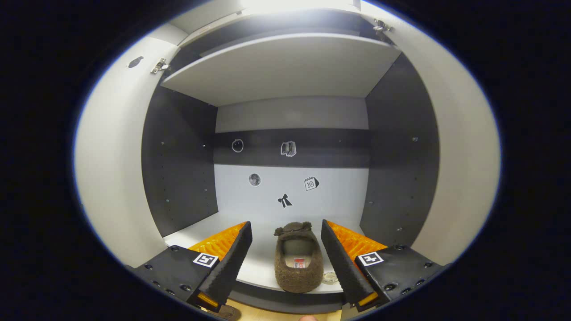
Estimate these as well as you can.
Measured from the camera, the point at (237, 257) is 8.6 cm away.
The point at (218, 91) lies at roughly 31.0 cm from the camera.
In the depth comparison of the point at (333, 197) and the point at (400, 194), the closer one is the point at (400, 194).
From the look of it, the point at (288, 172) is 39.3 cm from the camera.
The camera is separated from the point at (268, 145) by 40.0 cm.
The point at (315, 61) has a depth from the camera of 19.8 cm.
The direct distance between the point at (237, 257) and the point at (288, 172) works out to 31.6 cm.
